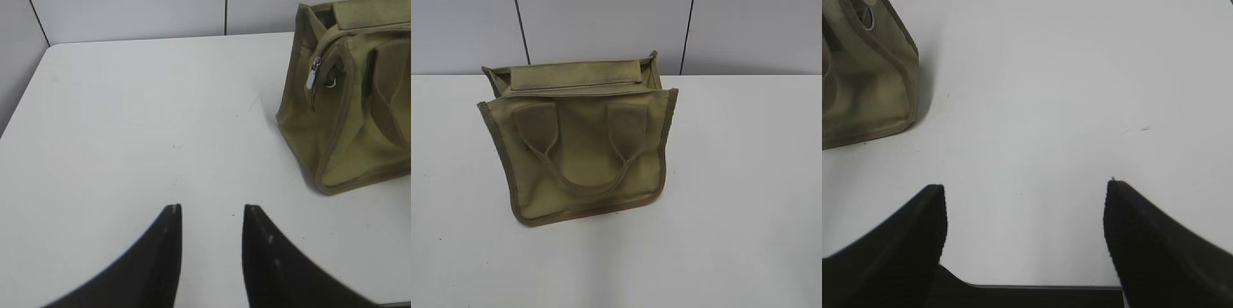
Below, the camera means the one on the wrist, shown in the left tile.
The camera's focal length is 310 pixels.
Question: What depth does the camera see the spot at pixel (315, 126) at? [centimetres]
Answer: About 42 cm.

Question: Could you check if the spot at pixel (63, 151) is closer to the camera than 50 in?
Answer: yes

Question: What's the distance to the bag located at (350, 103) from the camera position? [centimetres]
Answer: I'd say 33 cm.

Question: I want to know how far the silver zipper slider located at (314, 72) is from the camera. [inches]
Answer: Depth: 14 in.

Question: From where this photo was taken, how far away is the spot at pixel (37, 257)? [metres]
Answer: The camera is 0.36 m from the spot at pixel (37, 257).

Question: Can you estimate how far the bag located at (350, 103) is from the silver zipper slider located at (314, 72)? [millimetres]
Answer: I get 58 mm.

